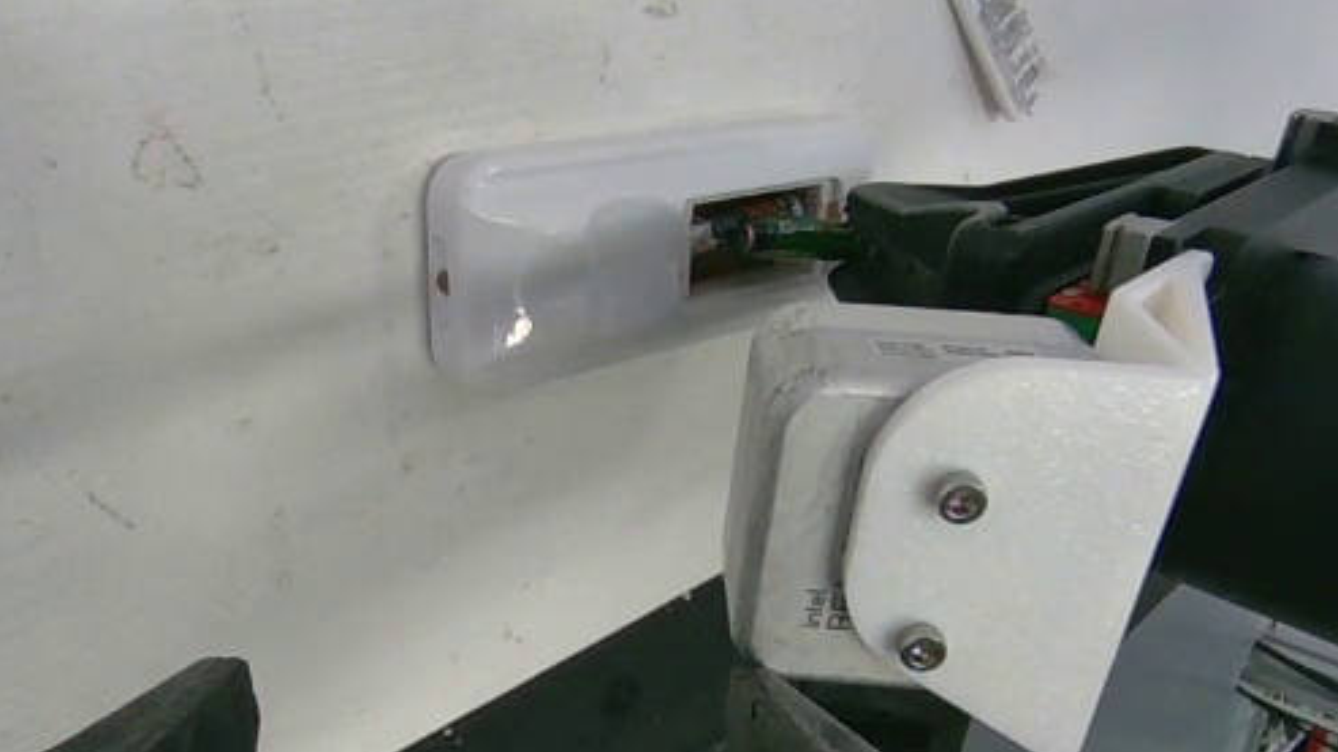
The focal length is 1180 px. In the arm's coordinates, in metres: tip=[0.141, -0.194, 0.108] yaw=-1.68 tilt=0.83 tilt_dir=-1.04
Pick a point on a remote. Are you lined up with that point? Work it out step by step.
Remote: at (582, 264)
Spot straight below the gripper: (145, 467)
Gap right in the picture ≈ 0.089 m
Gap up in the picture ≈ 0.030 m
Picture right, in the arm's axes = (cos(yaw), sin(yaw)) = (cos(-1.68), sin(-1.68)) = (-0.109, -0.994)
Picture up, in the arm's axes = (-sin(yaw), cos(yaw)) = (0.994, -0.109)
Move = gap right × picture right + gap up × picture up = 0.089 × (-0.109, -0.994) + 0.030 × (0.994, -0.109) = (0.020, -0.092) m
New position = tip + move = (0.141, -0.194) + (0.020, -0.092) = (0.161, -0.286) m
Distance to move = √(0.020² + (-0.092)²) = 0.094 m
Lined up (within 0.02 m)? 0.094 ≥ 0.02, so no
